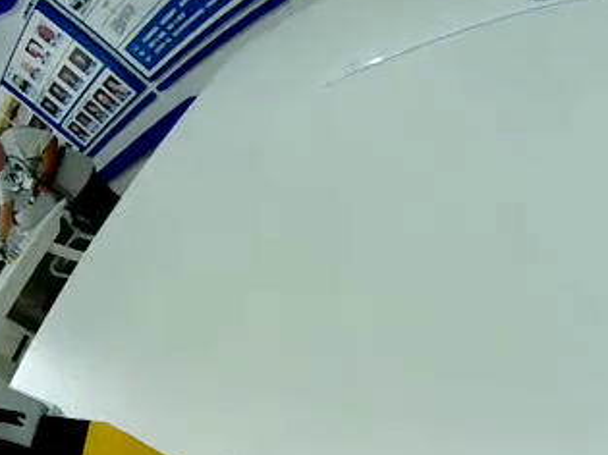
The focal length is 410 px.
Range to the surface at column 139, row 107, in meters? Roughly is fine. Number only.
2.67
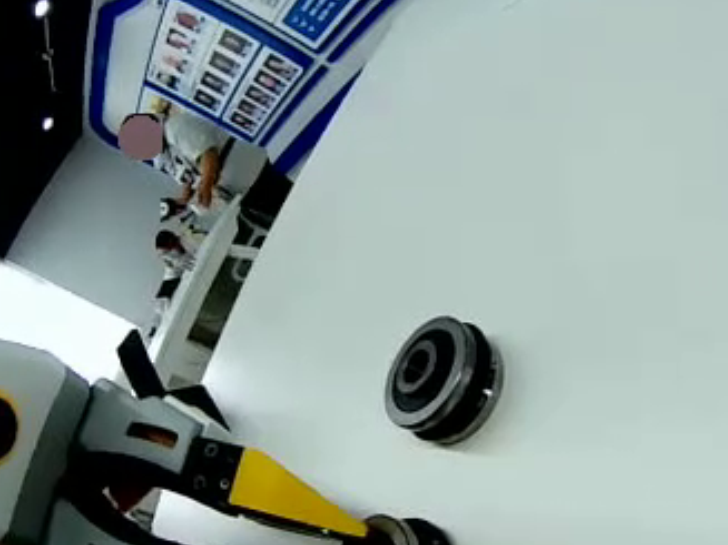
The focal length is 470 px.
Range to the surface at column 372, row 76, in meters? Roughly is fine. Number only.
0.74
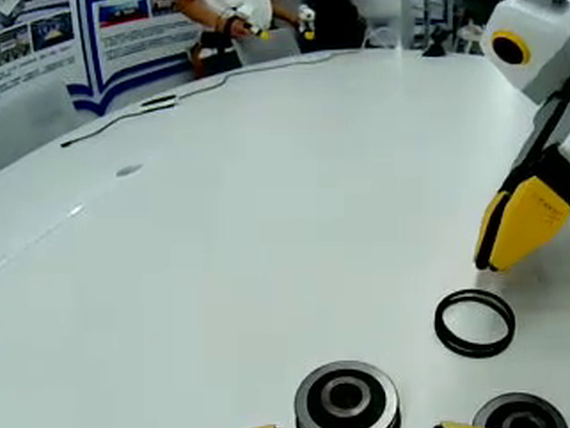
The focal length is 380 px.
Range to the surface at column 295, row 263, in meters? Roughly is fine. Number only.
0.25
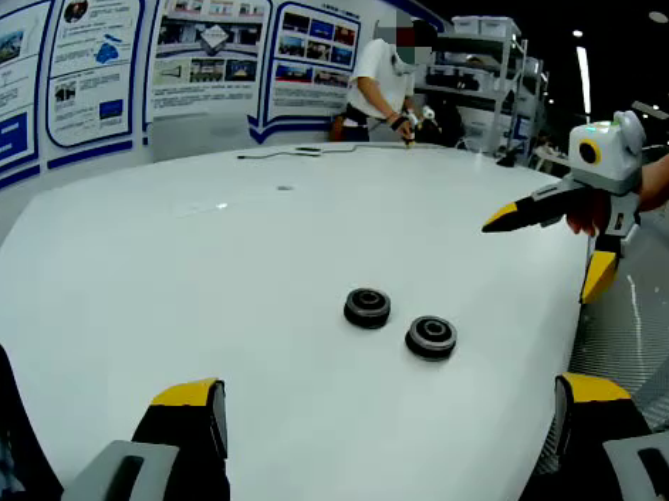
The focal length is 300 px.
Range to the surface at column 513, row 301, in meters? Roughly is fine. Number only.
0.31
